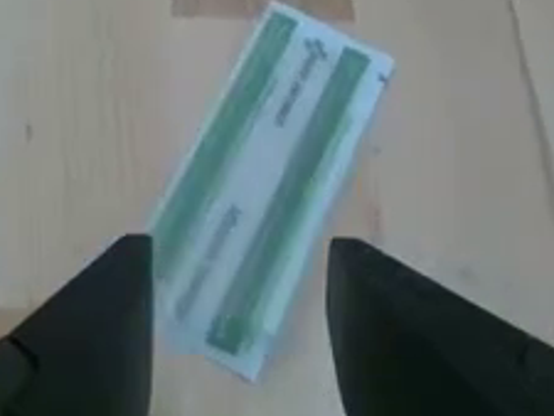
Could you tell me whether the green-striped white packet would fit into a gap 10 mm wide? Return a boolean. False
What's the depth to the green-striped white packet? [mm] 184
